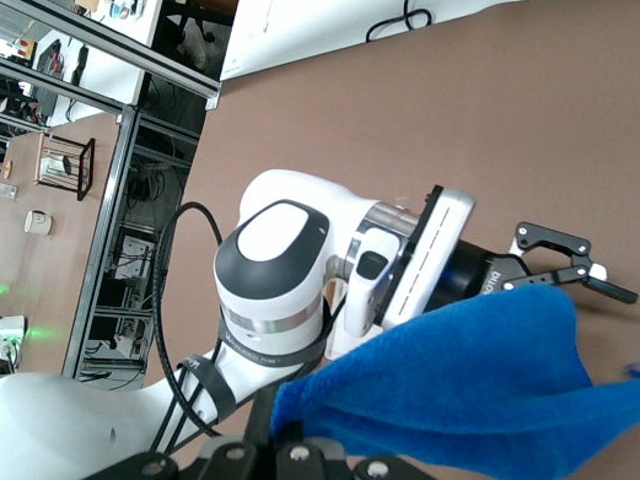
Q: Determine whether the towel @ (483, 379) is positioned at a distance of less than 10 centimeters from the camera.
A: no
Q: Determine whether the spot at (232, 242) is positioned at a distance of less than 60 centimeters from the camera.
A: yes
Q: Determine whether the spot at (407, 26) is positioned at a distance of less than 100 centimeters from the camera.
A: yes
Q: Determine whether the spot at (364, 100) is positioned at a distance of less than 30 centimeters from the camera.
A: no
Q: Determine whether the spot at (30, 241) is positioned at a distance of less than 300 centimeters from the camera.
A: yes
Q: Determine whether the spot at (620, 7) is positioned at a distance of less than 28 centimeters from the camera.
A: no
